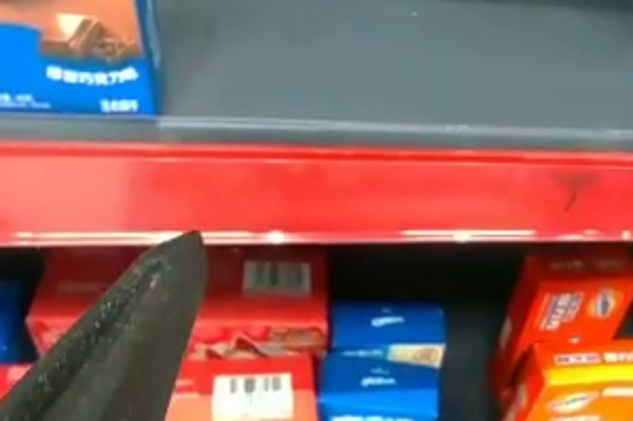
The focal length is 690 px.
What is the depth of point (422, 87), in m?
0.33
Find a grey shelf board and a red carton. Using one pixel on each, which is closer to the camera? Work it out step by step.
Grey shelf board: pixel (530, 30), depth ≈ 37.9 cm
Red carton: pixel (576, 286), depth ≈ 62.0 cm
Comparison: 37.9 < 62.0
Closer to the camera: grey shelf board
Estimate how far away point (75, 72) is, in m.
0.27
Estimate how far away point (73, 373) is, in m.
0.09
